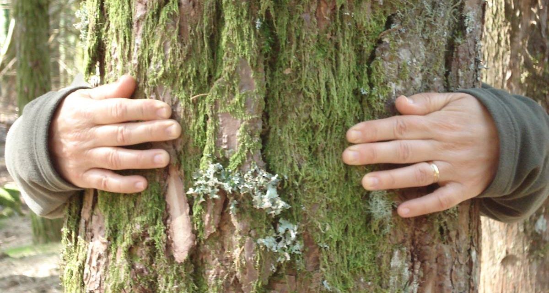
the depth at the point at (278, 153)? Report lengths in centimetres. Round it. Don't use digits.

eighty-three centimetres

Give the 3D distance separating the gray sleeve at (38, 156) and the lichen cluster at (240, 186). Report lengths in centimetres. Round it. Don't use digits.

twenty-four centimetres

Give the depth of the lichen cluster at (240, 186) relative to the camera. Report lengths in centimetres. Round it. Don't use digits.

eighty-one centimetres

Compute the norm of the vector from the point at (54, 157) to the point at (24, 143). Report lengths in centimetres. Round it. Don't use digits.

four centimetres

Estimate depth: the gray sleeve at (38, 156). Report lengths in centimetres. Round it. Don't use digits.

eighty-five centimetres

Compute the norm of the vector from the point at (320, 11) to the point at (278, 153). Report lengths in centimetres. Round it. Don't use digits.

seventeen centimetres

